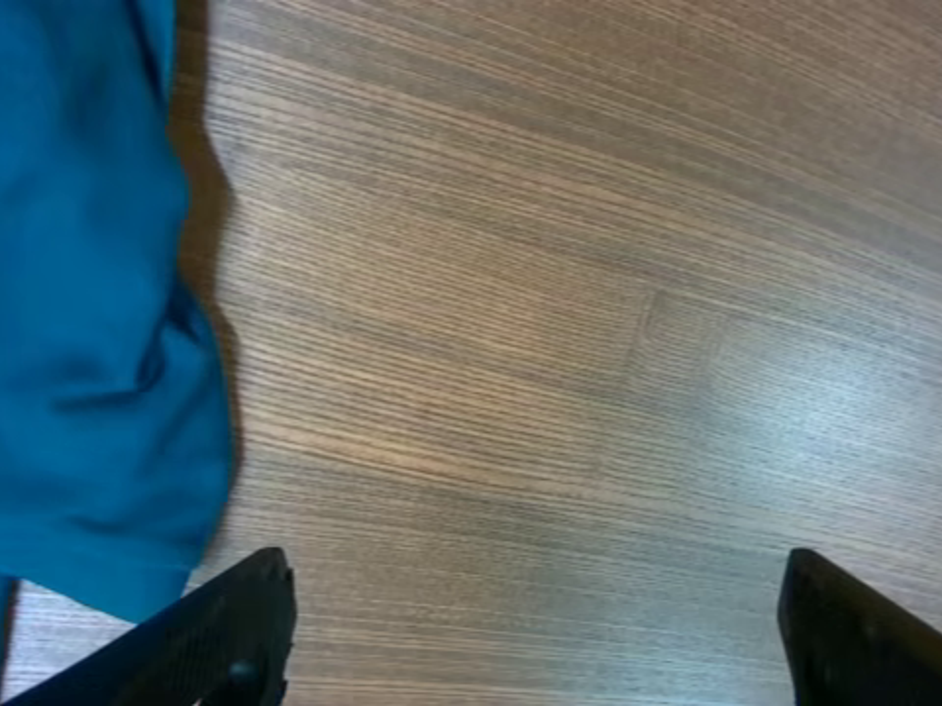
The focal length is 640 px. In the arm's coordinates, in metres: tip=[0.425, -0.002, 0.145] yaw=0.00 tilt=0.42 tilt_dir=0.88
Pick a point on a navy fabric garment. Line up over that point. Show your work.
Navy fabric garment: at (73, 430)
Spot straight below the gripper: (429, 387)
Offset right in the picture: about -0.108 m
Offset up in the picture: about -0.003 m
Picture right, in the arm's axes = (cos(yaw), sin(yaw)) = (cos(0.00), sin(0.00)) = (1.000, 0.000)
Picture up, in the arm's axes = (-sin(yaw), cos(yaw)) = (0.000, 1.000)
Move = offset right * picture right + offset up * picture up = -0.108 * (1.000, 0.000) + (-0.003) * (0.000, 1.000) = (-0.108, -0.003) m
New position = tip + move = (0.425, -0.002) + (-0.108, -0.003) = (0.317, -0.005) m
Distance to move = sqrt((-0.108)^2 + (-0.003)^2) = 0.108 m
Lined up before the move (within 0.02 m)? 0.108 >= 0.02, so no
